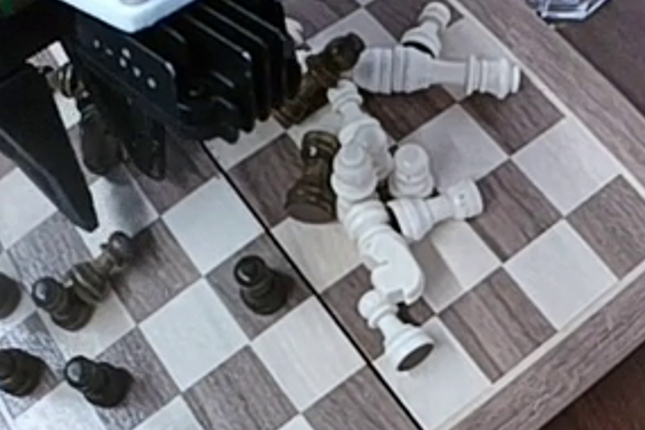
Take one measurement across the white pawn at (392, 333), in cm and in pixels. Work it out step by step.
Actual span ≈ 2.9 cm
Opposite edges: (360, 301), (419, 360)
Span in pixels = sqrt((419 - 360)^2 + (360 - 301)^2) = 83 px
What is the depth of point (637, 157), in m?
0.278
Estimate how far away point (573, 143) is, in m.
0.281
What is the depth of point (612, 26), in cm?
32.7
